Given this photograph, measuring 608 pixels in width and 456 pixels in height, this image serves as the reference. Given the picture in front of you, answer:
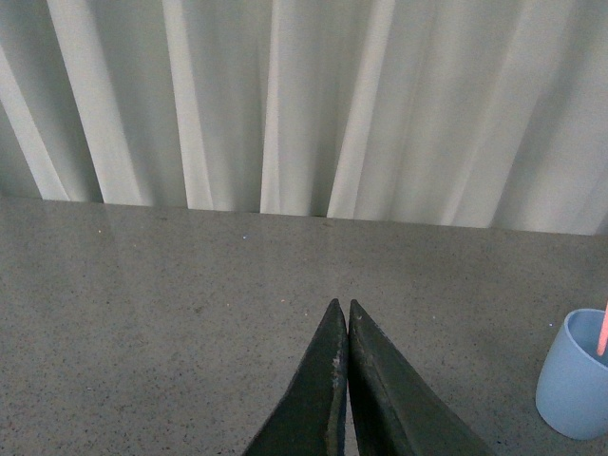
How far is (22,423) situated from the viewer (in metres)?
0.34

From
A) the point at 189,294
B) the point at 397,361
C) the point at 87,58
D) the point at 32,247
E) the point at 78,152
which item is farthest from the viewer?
the point at 78,152

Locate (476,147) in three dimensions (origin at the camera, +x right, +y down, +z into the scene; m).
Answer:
(0.262, -0.130, 0.572)

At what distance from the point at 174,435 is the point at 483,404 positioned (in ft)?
0.96

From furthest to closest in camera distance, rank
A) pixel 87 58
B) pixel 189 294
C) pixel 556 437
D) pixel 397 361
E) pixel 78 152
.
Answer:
pixel 78 152
pixel 87 58
pixel 189 294
pixel 556 437
pixel 397 361

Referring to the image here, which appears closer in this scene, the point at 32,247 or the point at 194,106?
the point at 194,106

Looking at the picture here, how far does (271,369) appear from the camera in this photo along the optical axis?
15.71 inches

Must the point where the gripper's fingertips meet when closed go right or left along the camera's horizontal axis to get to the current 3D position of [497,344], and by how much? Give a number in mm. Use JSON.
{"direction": "right", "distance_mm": 215}

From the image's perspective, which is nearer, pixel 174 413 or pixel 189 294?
pixel 174 413

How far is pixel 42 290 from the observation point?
49.4 centimetres

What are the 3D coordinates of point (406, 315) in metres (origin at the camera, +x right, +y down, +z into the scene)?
(0.127, 0.102, 0.470)

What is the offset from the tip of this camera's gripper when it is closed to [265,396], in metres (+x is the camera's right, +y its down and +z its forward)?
(-0.046, 0.139, 0.269)

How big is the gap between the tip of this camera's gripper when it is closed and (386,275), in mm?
450

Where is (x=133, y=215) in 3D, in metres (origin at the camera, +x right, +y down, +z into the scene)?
(-0.299, -0.032, 0.665)

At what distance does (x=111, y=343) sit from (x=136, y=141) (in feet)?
1.13

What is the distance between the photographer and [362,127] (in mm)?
554

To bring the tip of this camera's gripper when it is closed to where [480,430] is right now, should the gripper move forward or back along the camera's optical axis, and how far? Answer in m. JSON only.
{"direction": "forward", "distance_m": 0.245}

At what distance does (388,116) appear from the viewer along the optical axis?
558 mm

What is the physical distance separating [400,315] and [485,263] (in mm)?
192

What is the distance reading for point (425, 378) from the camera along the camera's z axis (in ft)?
1.29

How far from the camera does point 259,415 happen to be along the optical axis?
1.163 ft

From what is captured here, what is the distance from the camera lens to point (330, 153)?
0.62 metres

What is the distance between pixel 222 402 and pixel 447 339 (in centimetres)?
26.0

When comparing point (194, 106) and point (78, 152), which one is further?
point (78, 152)

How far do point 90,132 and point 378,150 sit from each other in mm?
464

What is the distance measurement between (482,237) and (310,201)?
294 mm

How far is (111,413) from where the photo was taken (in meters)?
0.35
